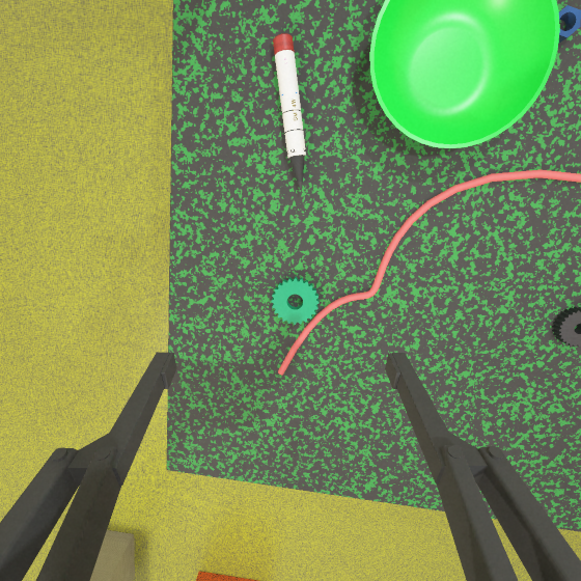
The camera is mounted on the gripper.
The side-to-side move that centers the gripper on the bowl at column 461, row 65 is 5.9 inches right.
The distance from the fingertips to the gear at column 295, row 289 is 6.2 inches.
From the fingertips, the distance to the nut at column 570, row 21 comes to 13.8 inches.
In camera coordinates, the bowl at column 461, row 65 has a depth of 10.6 inches.
